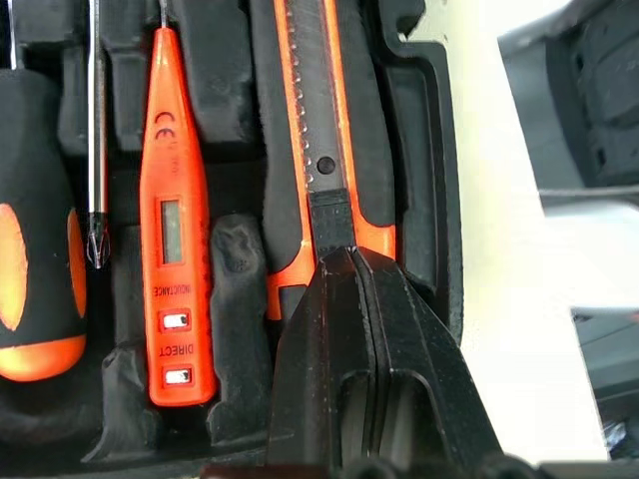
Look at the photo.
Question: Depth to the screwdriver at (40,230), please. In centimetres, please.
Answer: 10.1

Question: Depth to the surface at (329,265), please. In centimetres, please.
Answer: 9.3

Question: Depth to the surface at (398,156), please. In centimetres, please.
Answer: 11.2

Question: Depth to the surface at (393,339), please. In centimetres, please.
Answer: 6.4

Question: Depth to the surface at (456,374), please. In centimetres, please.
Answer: 6.1

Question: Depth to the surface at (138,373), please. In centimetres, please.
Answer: 10.0

